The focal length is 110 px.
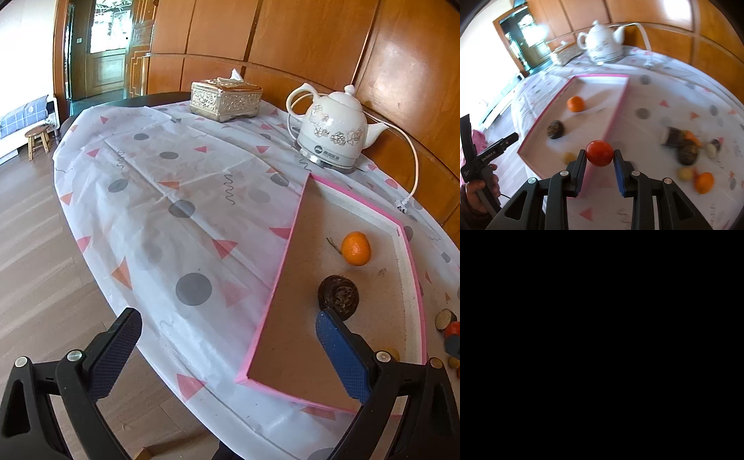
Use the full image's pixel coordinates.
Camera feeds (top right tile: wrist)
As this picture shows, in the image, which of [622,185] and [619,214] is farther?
[619,214]

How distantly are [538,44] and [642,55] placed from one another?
439.4 centimetres

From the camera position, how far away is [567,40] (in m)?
0.72

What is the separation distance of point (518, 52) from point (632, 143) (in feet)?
15.02

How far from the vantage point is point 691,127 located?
0.572ft

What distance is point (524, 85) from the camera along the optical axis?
54.8 centimetres

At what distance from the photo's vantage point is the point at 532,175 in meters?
0.21

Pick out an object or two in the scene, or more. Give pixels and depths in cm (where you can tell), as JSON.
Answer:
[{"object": "pink tray", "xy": [614, 109]}, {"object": "red fruit", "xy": [600, 153], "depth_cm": 10.5}]

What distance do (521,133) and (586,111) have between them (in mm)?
241

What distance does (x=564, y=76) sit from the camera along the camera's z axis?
42.3 centimetres

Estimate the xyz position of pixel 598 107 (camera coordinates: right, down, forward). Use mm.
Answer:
(-3, -37, 258)

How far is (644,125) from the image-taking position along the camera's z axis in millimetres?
204

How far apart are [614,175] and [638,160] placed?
0.157ft

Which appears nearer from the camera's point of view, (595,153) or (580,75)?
(595,153)

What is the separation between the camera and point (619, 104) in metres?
0.22

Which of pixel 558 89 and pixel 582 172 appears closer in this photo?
pixel 582 172

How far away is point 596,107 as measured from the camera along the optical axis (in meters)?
0.26

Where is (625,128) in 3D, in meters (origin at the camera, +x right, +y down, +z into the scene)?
(0.052, 0.010, 0.210)
